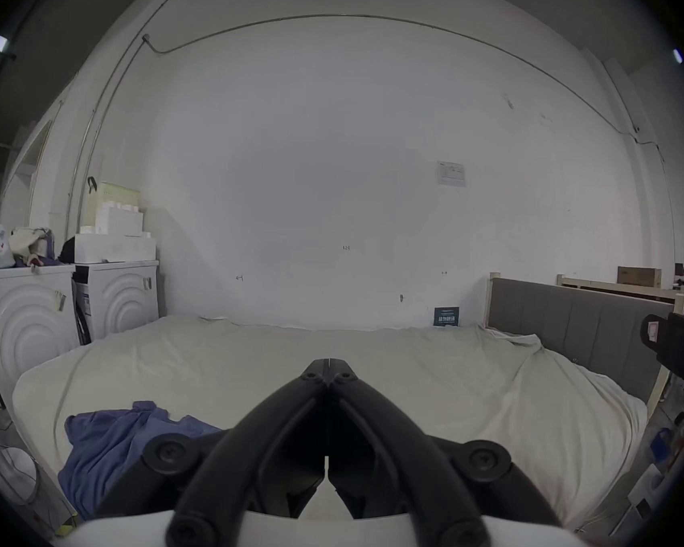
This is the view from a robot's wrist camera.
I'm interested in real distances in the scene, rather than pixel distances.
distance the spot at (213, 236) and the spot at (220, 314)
approx. 0.498 m

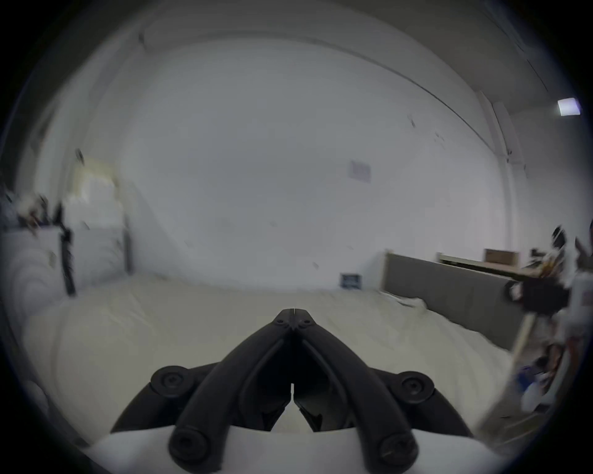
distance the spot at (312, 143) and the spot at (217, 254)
approx. 1.129 m

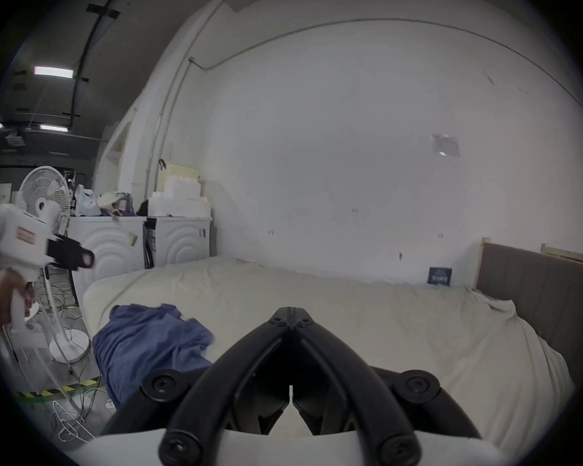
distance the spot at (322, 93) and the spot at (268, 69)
approx. 0.772 m

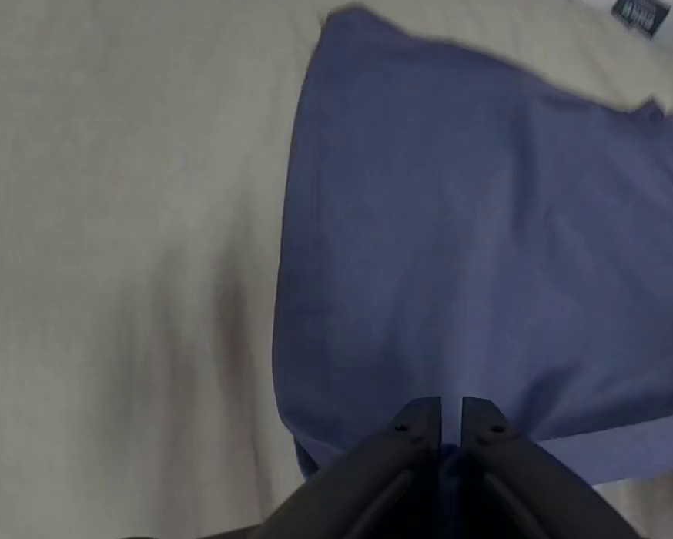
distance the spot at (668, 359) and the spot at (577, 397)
approx. 0.108 m

